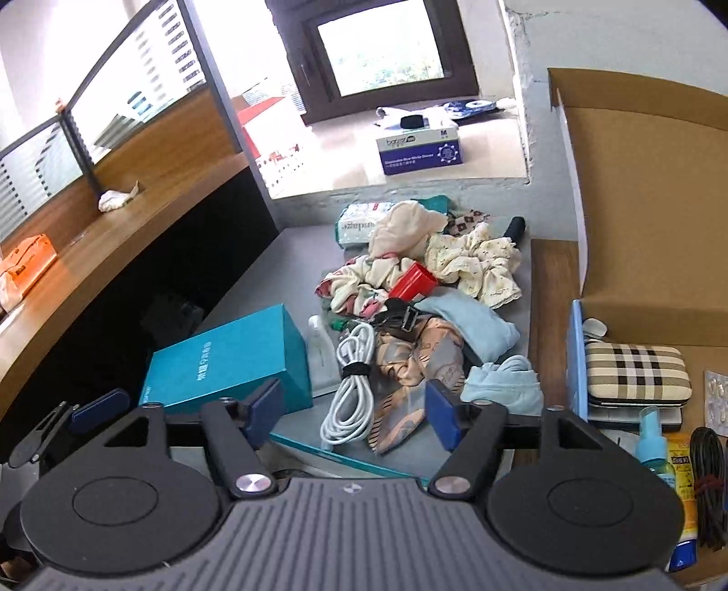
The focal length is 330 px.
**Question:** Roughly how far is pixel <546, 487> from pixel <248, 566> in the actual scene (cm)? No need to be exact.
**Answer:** 5

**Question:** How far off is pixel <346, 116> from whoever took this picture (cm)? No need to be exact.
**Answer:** 120

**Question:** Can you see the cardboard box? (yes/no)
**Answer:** Yes

